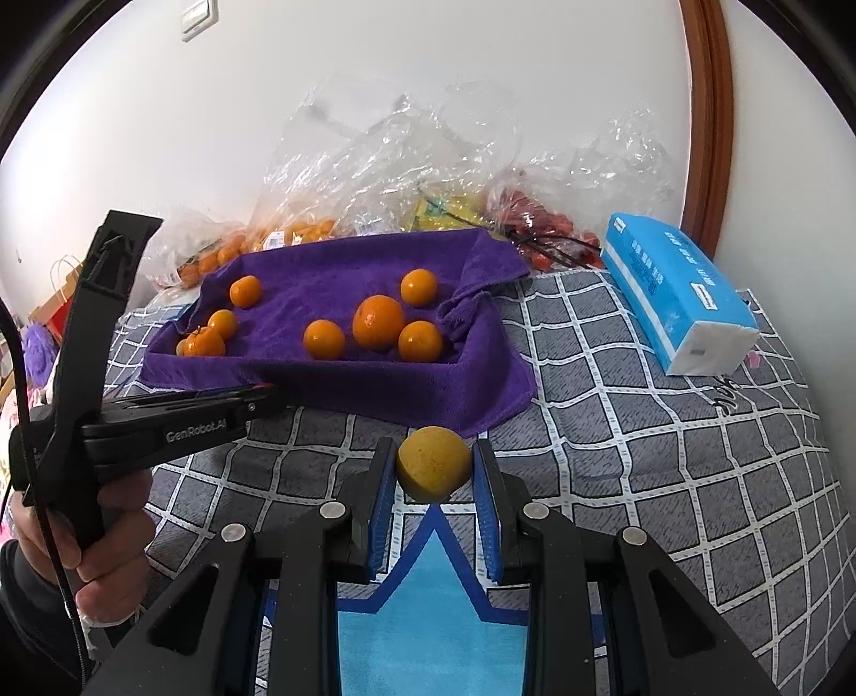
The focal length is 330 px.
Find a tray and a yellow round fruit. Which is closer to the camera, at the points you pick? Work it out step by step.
Tray: at (342, 375), depth ~ 20.0 cm
Yellow round fruit: at (433, 463), depth ~ 10.5 cm
Comparison: 10.5 < 20.0
Closer to the camera: yellow round fruit
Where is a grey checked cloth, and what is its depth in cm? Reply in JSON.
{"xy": [642, 428], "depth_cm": 16.2}
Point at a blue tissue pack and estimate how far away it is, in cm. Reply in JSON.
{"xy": [680, 299], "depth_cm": 17.3}
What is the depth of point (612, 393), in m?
0.188
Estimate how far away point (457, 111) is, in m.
0.276
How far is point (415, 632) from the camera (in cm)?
11.2
